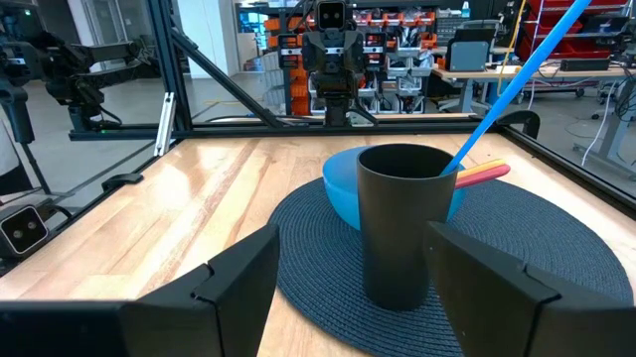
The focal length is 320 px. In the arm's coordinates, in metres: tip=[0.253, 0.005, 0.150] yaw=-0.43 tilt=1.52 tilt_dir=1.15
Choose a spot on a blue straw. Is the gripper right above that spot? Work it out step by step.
Blue straw: pixel (544, 50)
Going straight down, the gripper lands: below the image
Offset right in the image ≈ 0.129 m
Offset up in the image ≈ 0.121 m
Image right, in the arm's axes = (cos(yaw), sin(yaw)) = (cos(-0.43), sin(-0.43)) = (0.909, -0.417)
Image up, in the arm's axes = (-sin(yaw), cos(yaw)) = (0.417, 0.909)
Move = offset right * image right + offset up * image up = 0.129 * (0.909, -0.417) + 0.121 * (0.417, 0.909) = (0.168, 0.056) m
Target = tip + move = (0.253, 0.005) + (0.168, 0.056) = (0.421, 0.061) m
Distance to move = sqrt(0.168^2 + 0.056^2) = 0.177 m
Lined up (within 0.02 m)? 0.177 >= 0.02, so no
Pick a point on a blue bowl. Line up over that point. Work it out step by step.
Blue bowl: pixel (339, 169)
Going straight down, the gripper lands: below the image
Offset right in the image ≈ 0.008 m
Offset up in the image ≈ 0.306 m
Image right, in the arm's axes = (cos(yaw), sin(yaw)) = (cos(-0.43), sin(-0.43)) = (0.909, -0.417)
Image up, in the arm's axes = (-sin(yaw), cos(yaw)) = (0.417, 0.909)
Move = offset right * image right + offset up * image up = 0.008 * (0.909, -0.417) + 0.306 * (0.417, 0.909) = (0.135, 0.275) m
Target = tip + move = (0.253, 0.005) + (0.135, 0.275) = (0.388, 0.280) m
Distance to move = sqrt(0.135^2 + 0.275^2) = 0.306 m
Lined up to begin with (within 0.02 m)? 0.306 >= 0.02, so no
